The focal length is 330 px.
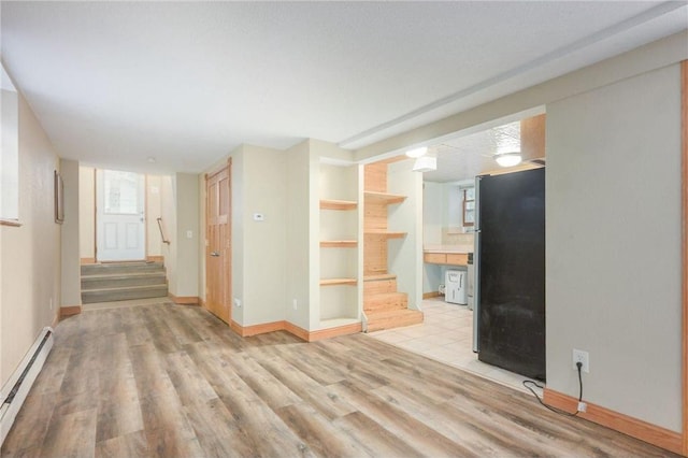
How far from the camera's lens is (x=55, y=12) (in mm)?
1608

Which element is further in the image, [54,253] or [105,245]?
[105,245]

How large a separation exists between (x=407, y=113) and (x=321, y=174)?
1.59 metres

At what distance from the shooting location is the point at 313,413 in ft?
7.20

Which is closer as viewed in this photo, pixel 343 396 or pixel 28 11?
pixel 28 11

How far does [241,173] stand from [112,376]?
7.83 ft

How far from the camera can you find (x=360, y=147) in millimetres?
4062

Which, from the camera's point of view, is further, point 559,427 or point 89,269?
point 89,269

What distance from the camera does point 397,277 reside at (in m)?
4.82

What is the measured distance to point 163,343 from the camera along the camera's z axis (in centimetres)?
369

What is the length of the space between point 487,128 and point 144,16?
2.46 meters

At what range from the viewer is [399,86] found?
8.04ft

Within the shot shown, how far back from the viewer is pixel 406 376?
9.14 feet

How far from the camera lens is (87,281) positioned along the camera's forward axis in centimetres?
620

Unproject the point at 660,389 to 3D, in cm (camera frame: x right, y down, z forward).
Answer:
(172, 87, 181)

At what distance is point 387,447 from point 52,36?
2.88 metres

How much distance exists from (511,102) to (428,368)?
7.53 ft

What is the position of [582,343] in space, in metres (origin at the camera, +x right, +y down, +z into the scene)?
(1.52, 0.73, 2.13)

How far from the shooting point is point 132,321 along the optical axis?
460 cm

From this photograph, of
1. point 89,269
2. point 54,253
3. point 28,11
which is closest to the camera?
point 28,11

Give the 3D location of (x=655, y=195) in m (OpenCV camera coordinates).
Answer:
(1.73, -0.19, 1.85)

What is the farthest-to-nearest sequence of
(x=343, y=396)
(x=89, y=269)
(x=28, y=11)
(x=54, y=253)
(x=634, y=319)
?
(x=89, y=269) > (x=54, y=253) > (x=343, y=396) > (x=634, y=319) > (x=28, y=11)

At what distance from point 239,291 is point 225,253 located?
764 mm
